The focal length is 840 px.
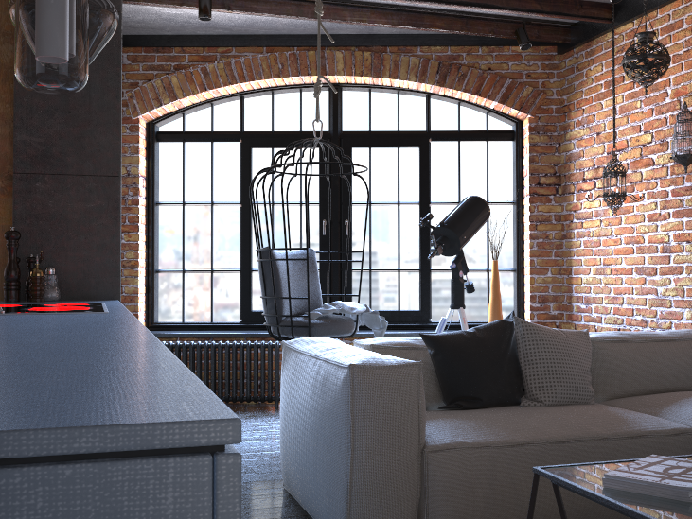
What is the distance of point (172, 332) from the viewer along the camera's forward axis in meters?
6.25

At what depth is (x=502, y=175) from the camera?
43410 millimetres

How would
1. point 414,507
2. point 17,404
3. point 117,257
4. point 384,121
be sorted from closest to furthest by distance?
point 17,404
point 414,507
point 117,257
point 384,121

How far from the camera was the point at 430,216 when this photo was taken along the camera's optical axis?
5.33 m

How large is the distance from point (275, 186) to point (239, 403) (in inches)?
1510

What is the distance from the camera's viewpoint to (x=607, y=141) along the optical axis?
18.5 feet

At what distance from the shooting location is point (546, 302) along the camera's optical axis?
6184 mm

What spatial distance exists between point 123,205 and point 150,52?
1.16 meters

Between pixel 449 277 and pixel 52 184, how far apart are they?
40.9 m

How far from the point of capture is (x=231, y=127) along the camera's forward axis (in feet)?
144

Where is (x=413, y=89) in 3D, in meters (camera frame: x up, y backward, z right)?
(1.31, -6.43, 0.52)

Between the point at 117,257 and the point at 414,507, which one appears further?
the point at 117,257

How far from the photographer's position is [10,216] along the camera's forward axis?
3.43 meters

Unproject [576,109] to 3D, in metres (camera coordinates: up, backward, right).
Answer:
(1.08, -6.01, 1.66)

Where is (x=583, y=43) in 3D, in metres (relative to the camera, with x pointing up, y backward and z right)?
(1.52, -5.89, 1.68)

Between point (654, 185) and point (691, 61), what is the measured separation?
769 millimetres

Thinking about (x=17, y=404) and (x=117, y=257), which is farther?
(x=117, y=257)

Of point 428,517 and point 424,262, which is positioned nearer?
point 428,517

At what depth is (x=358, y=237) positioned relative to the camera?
1739 inches

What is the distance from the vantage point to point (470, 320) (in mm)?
43532

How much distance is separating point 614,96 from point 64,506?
5.06 metres

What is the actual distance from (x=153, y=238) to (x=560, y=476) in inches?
188

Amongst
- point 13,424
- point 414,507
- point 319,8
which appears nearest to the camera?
point 13,424
